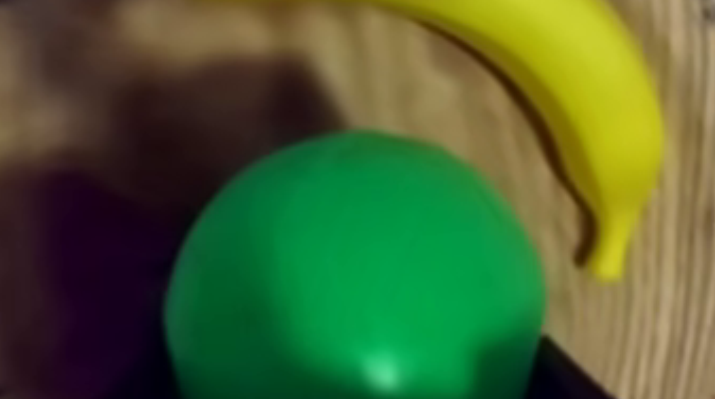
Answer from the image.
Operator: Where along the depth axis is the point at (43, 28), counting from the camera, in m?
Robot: 0.221 m
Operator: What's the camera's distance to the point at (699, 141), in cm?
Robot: 25.5 cm
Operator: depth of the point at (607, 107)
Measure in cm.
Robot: 21.7 cm
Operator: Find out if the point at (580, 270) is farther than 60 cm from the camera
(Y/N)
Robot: N
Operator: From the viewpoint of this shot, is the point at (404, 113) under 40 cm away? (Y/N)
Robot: Y
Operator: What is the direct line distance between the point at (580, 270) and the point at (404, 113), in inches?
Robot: 3.1 in
